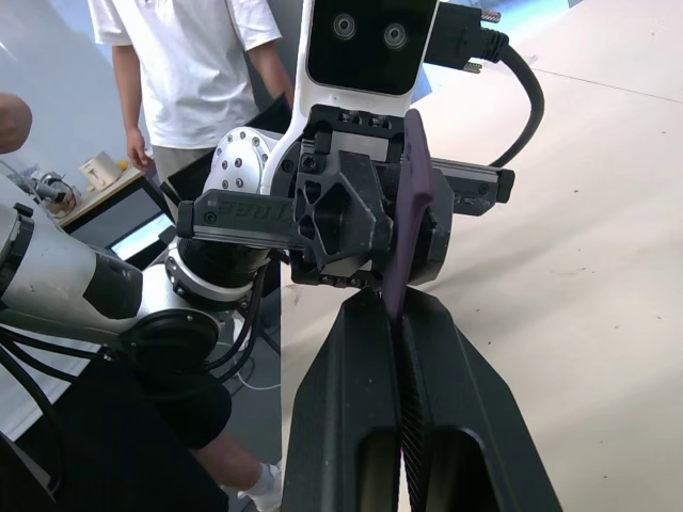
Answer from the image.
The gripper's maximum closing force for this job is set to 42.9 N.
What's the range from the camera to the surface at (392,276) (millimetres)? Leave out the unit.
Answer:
80
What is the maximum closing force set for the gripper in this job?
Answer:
The maximum closing force is set to 42.9 N.
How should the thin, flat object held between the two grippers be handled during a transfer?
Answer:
Grip gently; release one gripper first.
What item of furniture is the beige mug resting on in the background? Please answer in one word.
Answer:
Table
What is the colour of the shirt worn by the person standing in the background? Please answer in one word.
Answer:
White
